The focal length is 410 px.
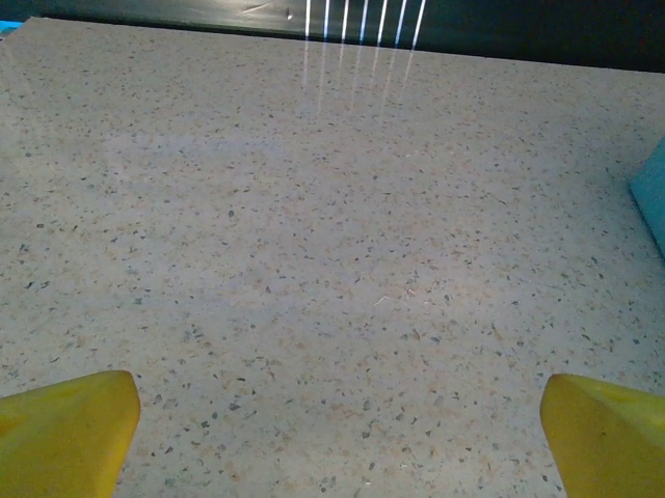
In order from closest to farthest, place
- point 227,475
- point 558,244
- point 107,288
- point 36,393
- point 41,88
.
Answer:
point 36,393 < point 227,475 < point 107,288 < point 558,244 < point 41,88

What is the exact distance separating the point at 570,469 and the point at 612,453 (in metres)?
0.015

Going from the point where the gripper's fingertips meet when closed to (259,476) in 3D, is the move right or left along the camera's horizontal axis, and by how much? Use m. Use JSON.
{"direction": "left", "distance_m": 0.028}

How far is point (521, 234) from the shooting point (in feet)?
0.787

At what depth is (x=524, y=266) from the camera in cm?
22.4

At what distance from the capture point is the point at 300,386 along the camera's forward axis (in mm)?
168

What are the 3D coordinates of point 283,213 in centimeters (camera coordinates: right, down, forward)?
(-2.8, -2.0, 23.4)

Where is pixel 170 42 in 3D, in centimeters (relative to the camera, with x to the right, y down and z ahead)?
(-14.8, -19.0, 36.7)

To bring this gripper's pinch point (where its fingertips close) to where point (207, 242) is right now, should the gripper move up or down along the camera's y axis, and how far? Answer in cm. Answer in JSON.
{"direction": "up", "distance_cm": 3.8}

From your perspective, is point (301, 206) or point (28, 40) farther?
point (28, 40)

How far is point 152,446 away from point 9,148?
0.218 metres

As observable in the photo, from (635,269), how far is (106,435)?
0.267 metres

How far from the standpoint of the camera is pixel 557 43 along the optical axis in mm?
423

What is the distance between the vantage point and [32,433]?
0.064m

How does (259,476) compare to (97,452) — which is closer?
(97,452)

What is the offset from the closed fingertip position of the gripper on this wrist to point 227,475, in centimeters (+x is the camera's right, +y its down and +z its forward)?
(-3.9, 4.8, 5.1)

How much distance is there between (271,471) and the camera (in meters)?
0.146

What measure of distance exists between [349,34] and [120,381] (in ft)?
1.339

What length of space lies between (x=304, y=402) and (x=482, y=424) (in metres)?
0.073

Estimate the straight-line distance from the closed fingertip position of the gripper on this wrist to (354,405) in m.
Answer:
0.078

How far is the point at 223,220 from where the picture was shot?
226mm

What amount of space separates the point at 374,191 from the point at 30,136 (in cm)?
22.6

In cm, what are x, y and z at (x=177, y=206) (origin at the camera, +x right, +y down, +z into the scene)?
(-8.8, -2.4, 23.0)

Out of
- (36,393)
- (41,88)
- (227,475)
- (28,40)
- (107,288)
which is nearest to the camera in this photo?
(36,393)

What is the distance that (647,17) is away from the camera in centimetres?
40.6

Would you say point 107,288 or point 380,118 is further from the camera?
point 380,118

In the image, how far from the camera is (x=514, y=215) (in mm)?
251
